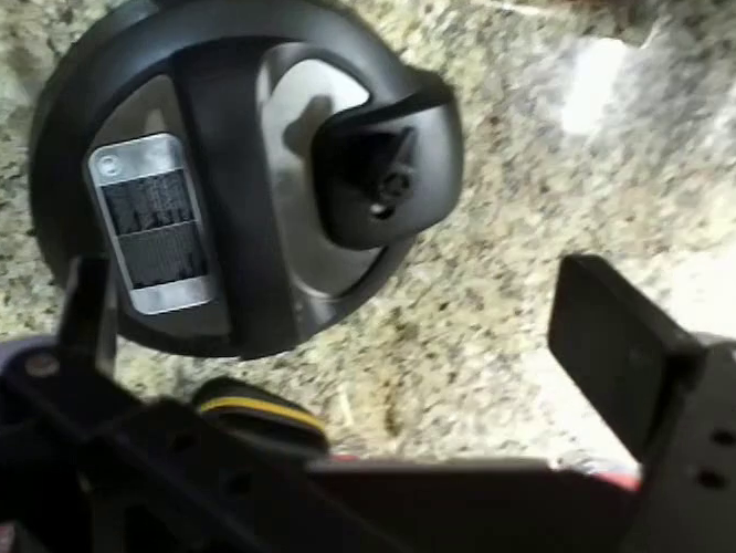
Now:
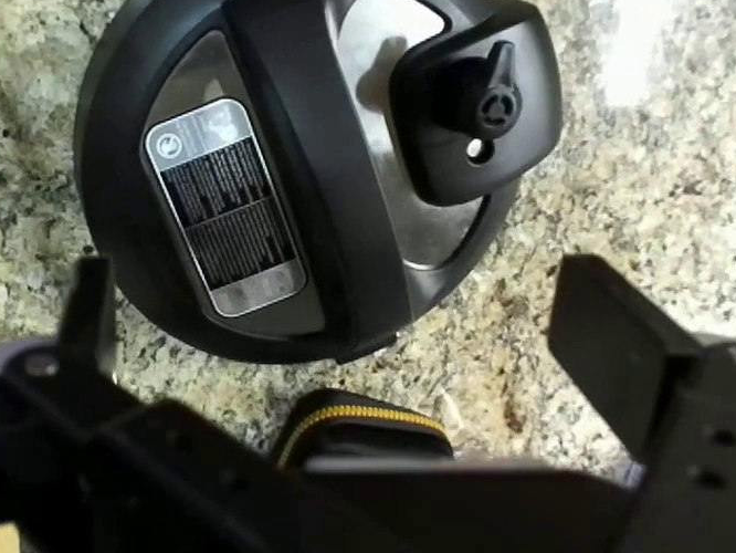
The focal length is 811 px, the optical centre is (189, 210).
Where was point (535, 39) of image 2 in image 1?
[445, 122]
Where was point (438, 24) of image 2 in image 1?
[362, 97]
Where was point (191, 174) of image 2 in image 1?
[127, 192]
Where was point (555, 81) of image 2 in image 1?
[459, 157]
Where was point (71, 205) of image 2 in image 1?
[20, 193]
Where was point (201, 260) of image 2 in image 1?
[127, 263]
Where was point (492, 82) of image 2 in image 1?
[395, 160]
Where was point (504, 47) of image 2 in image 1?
[411, 132]
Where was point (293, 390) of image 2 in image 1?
[200, 375]
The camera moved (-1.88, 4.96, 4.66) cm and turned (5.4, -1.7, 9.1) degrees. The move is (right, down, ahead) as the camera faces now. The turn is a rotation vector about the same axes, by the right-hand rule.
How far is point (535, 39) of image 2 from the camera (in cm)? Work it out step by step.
In image 1: (445, 122)
Lens distortion: small
With the camera's turn undone = (445, 122) rotated by (-5.4, 1.7, -9.1) degrees = (458, 157)
Shift in y = 157 − 39 = 118 px
Pixels from centre = 157 − 210 = -53 px
Depth = (focal length × move down − pixels from centre × move ahead) ÷ shift = (811 × 4.96 − (-53) × 4.66) ÷ 118 = (4022.56 − (-246.98)) ÷ 118 = 4269.54 ÷ 118 = 36.2 cm
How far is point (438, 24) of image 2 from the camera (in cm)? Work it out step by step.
In image 1: (362, 97)
Lens distortion: small
With the camera's turn undone = (362, 97) rotated by (-5.4, 1.7, -9.1) degrees = (371, 146)
Shift in y = 146 − 24 = 122 px
Pixels from centre = 146 − 210 = -64 px
Depth = (focal length × move down − pixels from centre × move ahead) ÷ shift = (811 × 4.96 − (-64) × 4.66) ÷ 122 = (4022.56 − (-298.24)) ÷ 122 = 4320.8 ÷ 122 = 35.4 cm
